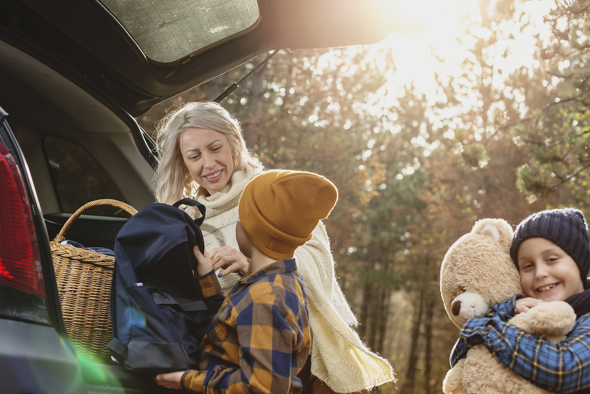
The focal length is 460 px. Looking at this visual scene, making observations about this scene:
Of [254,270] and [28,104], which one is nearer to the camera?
[254,270]

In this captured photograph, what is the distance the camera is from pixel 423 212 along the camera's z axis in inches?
587

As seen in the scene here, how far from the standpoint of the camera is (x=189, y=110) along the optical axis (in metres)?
2.43

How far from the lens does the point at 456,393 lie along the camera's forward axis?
165cm

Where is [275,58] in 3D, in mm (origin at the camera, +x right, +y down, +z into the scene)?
(-452, -3241, 10656)

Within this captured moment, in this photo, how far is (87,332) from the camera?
5.26 ft

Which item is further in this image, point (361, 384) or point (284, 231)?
point (361, 384)

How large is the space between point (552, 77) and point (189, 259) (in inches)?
460

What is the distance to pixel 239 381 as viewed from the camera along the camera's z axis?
1.34m

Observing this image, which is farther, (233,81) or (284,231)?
(233,81)

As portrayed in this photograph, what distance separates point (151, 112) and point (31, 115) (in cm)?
505

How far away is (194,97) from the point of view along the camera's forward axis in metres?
9.37

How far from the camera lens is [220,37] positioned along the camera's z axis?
92.7 inches

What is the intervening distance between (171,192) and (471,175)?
1199 cm

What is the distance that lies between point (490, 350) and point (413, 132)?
55.5ft

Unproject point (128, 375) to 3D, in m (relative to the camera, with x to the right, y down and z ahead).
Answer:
(-0.52, 0.55, 1.41)

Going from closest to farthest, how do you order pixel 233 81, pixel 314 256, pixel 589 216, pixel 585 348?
1. pixel 585 348
2. pixel 314 256
3. pixel 589 216
4. pixel 233 81

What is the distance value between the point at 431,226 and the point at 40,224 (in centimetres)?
1415

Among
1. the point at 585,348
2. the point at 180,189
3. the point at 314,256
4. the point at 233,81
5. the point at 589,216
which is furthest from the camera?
the point at 233,81

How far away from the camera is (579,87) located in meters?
4.66

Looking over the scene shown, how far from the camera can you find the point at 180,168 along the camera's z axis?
2.55 m

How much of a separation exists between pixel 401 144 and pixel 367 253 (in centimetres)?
448

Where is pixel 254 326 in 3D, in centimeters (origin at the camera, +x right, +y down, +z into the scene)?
(-12, 39, 139)
